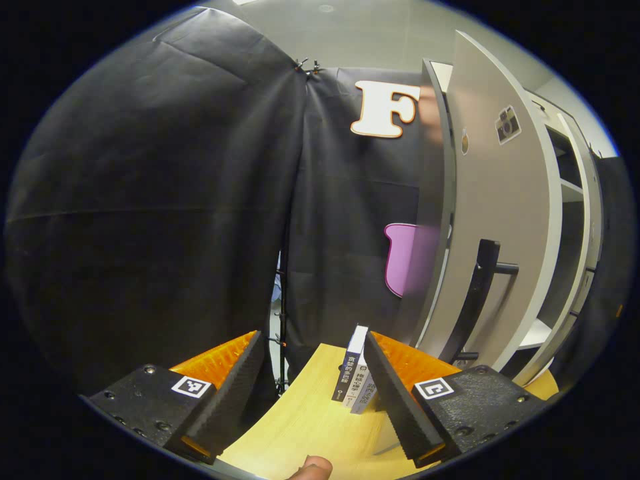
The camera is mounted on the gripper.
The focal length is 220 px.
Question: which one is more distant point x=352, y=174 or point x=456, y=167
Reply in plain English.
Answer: Of point x=352, y=174 and point x=456, y=167, the one sitting further away is point x=352, y=174.

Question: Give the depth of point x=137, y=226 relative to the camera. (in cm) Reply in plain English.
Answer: The range from the camera to point x=137, y=226 is 24.5 cm.

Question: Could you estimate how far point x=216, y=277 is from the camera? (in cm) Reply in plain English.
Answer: Measured from the camera, point x=216, y=277 is 41.8 cm away.

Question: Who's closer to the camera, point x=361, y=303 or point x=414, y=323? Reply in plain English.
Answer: Out of point x=361, y=303 and point x=414, y=323, closest to the camera is point x=414, y=323.

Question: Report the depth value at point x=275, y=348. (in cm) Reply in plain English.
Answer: The camera sees point x=275, y=348 at a depth of 79.4 cm.

